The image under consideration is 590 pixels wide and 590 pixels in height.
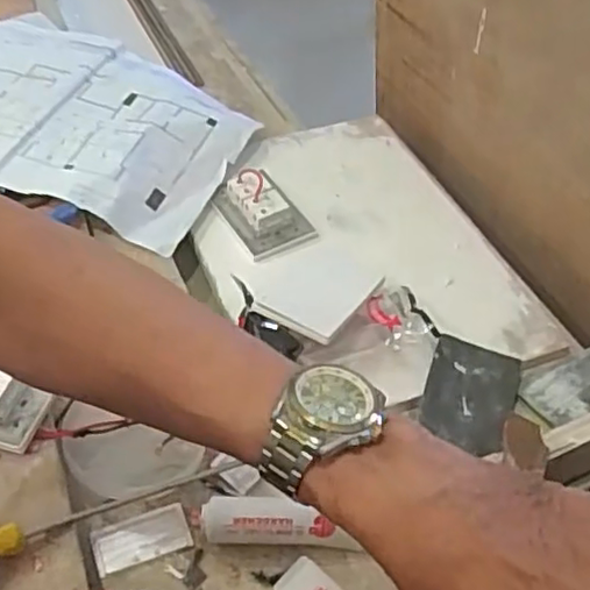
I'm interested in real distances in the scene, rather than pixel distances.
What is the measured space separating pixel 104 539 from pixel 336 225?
41.1cm

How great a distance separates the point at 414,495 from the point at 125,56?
786 mm

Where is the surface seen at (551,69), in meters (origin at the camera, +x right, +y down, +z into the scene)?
(0.253, -0.224, 0.741)

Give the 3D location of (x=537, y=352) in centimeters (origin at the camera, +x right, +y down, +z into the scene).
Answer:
(23.2, 5.5, 71.9)

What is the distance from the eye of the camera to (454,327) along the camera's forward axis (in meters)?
0.726

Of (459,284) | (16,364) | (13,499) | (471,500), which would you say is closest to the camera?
(471,500)

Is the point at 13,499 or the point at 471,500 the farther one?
the point at 13,499

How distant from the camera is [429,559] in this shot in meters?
0.314

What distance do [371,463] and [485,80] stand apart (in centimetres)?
62.7

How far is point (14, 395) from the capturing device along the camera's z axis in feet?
1.934

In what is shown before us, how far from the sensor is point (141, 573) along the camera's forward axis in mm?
579

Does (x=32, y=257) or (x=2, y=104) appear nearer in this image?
(x=32, y=257)

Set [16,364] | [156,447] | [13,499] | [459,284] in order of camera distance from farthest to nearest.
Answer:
[459,284] → [156,447] → [13,499] → [16,364]

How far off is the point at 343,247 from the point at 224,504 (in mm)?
311

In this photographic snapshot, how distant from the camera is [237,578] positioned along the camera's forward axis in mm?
578

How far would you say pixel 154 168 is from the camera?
2.657 feet

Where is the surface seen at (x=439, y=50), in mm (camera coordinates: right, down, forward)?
(171, -292, 888)

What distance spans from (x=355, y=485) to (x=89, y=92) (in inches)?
27.47

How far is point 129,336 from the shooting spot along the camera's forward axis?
34.0cm

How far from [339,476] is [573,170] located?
0.587 meters

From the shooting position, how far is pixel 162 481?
2.024 feet

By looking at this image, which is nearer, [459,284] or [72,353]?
[72,353]

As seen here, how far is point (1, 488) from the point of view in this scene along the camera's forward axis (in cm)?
57.0
